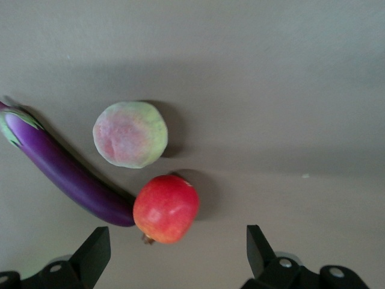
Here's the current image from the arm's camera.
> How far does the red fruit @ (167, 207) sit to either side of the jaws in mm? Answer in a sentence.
For the fingers to line up with the red fruit @ (167, 207), the hand should shift 17 mm left.
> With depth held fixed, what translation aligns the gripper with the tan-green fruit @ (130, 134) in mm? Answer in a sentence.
To point right at the tan-green fruit @ (130, 134), I need to shift 51 mm left and 63 mm up.
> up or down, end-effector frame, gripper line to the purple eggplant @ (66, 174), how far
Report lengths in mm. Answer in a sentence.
The gripper's vertical error to the purple eggplant @ (66, 174), expressed in its own frame, is 6 mm up.
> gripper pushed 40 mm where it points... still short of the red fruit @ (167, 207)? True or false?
True.
